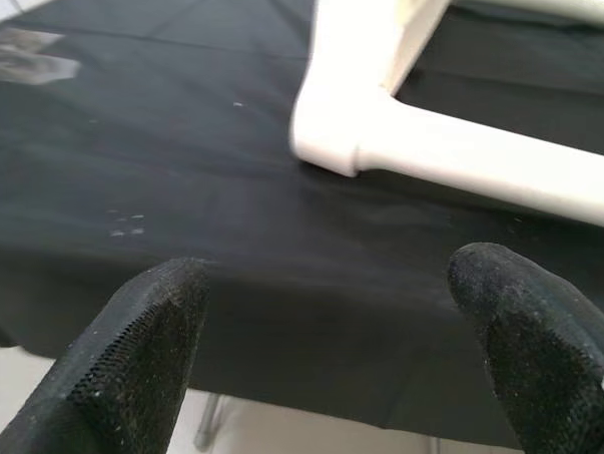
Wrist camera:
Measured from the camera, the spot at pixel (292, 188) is 0.233m away.
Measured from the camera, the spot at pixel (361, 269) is 0.204m away.
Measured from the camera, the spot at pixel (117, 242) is 0.200m away.
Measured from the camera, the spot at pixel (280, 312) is 0.200m away.
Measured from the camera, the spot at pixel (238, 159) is 0.247m away.
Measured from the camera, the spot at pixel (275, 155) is 0.251m away.
